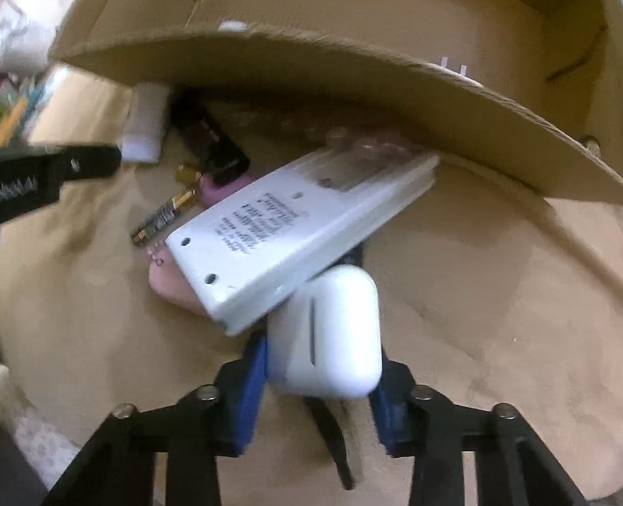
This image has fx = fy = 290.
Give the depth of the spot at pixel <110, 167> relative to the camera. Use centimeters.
About 11.1 centimeters.
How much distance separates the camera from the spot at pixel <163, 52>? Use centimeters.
About 7.0 centimeters.
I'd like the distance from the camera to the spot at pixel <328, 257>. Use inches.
About 3.9 inches.
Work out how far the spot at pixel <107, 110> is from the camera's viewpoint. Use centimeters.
About 15.8 centimeters.
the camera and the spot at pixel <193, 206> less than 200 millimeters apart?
Yes.
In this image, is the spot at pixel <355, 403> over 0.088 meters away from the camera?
Yes.
